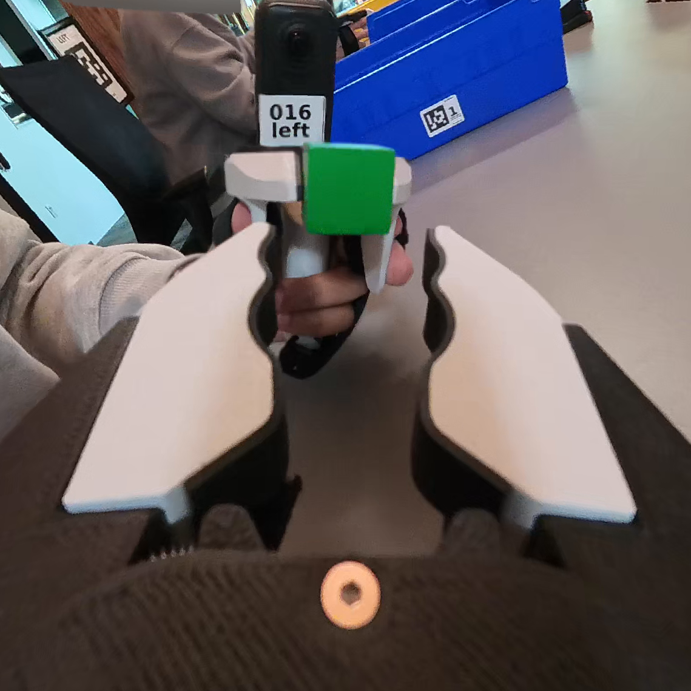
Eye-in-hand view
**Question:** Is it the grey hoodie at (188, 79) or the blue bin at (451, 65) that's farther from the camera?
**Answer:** grey hoodie

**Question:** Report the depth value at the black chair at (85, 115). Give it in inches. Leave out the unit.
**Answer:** 47.8

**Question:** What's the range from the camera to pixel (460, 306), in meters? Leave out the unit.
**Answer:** 0.098

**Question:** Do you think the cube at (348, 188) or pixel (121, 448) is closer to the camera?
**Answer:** pixel (121, 448)

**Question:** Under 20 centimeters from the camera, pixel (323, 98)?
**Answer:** Nope.

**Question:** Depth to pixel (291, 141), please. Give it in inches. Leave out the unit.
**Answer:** 10.8

